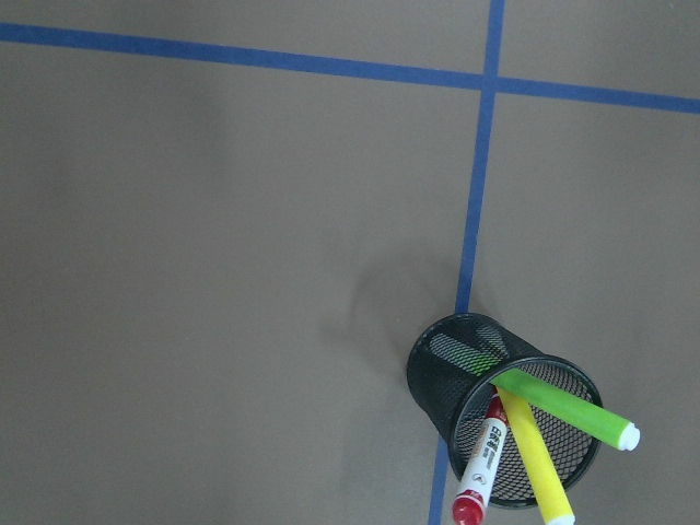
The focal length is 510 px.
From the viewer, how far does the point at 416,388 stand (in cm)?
34.4

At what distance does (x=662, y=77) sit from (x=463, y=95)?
0.478 ft

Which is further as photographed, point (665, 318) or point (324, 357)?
point (665, 318)

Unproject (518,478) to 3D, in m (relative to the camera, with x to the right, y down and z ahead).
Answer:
(0.099, 0.125, 0.296)

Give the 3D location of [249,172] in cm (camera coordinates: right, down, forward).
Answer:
(-6.3, -5.8, 32.0)

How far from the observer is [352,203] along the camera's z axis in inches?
13.13

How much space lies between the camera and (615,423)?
0.851ft

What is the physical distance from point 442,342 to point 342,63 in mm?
190

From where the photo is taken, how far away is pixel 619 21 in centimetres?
34.0

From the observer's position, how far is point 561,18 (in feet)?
1.094

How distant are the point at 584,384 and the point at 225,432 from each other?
0.756 ft

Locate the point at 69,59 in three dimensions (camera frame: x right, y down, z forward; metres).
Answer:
(-0.163, -0.119, 0.293)

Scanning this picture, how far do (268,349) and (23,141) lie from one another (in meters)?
0.194

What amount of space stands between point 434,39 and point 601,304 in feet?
0.733

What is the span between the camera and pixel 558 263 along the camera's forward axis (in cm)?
36.4

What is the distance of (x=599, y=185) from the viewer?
0.359 m

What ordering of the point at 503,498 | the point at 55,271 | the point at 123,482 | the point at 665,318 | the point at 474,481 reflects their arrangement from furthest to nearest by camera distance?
the point at 665,318, the point at 123,482, the point at 55,271, the point at 503,498, the point at 474,481

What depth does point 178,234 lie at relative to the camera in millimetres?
320

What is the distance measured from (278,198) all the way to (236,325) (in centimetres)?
8.8

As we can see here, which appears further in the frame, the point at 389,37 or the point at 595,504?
the point at 595,504

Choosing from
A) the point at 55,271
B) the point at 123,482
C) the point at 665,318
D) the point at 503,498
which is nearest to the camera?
the point at 503,498

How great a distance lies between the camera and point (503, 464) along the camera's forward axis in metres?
0.304

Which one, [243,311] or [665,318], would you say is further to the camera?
[665,318]
